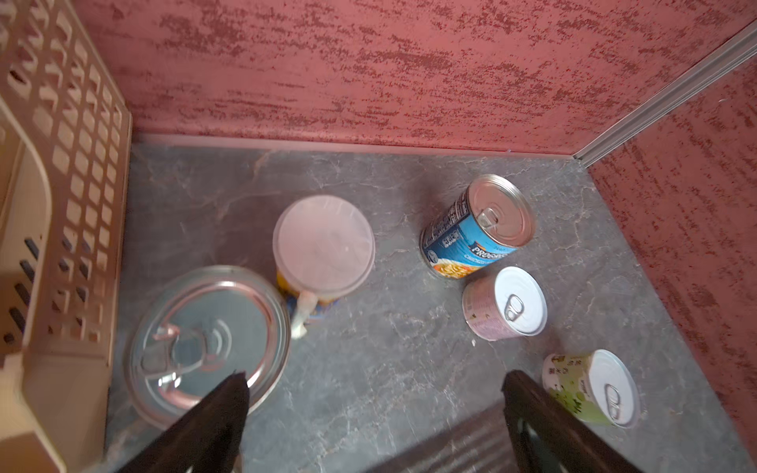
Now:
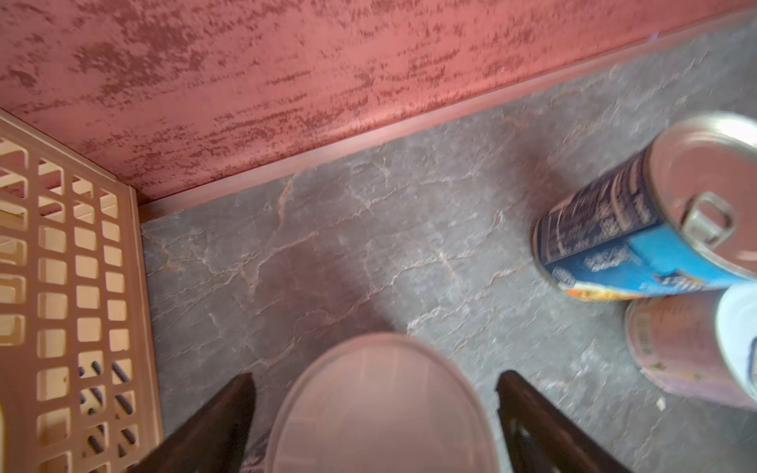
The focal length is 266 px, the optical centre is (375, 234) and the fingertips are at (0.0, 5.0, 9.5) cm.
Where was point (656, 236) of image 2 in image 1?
[467, 221]
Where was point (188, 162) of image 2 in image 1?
[189, 113]
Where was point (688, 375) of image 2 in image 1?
[483, 316]
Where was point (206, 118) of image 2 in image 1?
[221, 87]
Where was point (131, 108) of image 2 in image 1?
[174, 59]
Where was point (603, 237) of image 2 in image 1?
[450, 225]
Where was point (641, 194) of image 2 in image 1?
[464, 201]
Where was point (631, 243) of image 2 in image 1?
[459, 226]
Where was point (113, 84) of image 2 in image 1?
[173, 41]
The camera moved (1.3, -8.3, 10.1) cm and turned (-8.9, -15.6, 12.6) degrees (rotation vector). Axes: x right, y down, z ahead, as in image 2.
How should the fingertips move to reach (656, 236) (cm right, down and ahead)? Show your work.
Match in image 1: (467, 221)
Lens distortion: small
Corrected for the turn = (467, 221) rotated by (8.9, 15.6, -12.6) degrees = (551, 141)
Disparity in x = 551 − 656 = -105 px
Pixels from centre = 551 − 375 = 176 px
Depth = (focal length × move right − pixels from centre × move ahead) / disparity = (266 × 1.3 − 176 × 10.1) / (-105) = (345.8 − 1777.6) / (-105) = -1431.8 / (-105) = 13.6 cm
Right of the camera = (x − centre x) × depth / focal length = (656 − 375) × 13.6 / 266 = 14.4 cm
Down from the camera = (y − centre y) × depth / focal length = (236 − 234) × 13.6 / 266 = 0.1 cm
From the fingertips = (right, down, depth) − fingertips = (14.4, 0.1, 13.6) − (0.0, 5.0, 9.5) = (14.4, -4.9, 4.1) cm
If I closed now, would that point be between the fingertips? no
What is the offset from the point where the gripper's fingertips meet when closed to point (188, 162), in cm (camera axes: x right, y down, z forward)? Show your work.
Match in image 1: (189, 113)
Lens distortion: small
Corrected for the turn = (189, 113) rotated by (8.9, 15.6, -12.6) degrees = (250, 116)
Disparity in x = 250 − 188 = 62 px
Pixels from centre = 250 − 375 = -125 px
Depth = (focal length × move right − pixels from centre × move ahead) / disparity = (266 × 1.3 − (-125) × 10.1) / 62 = (345.8 − (-1262.5)) / 62 = 1608.3 / 62 = 25.9 cm
Right of the camera ≈ -18.2 cm
Down from the camera ≈ -6.7 cm
From the fingertips = (right, down, depth) − fingertips = (-18.2, -6.7, 25.9) − (0.0, 5.0, 9.5) = (-18.2, -11.7, 16.4) cm
If I closed now, would that point be between the fingertips? no
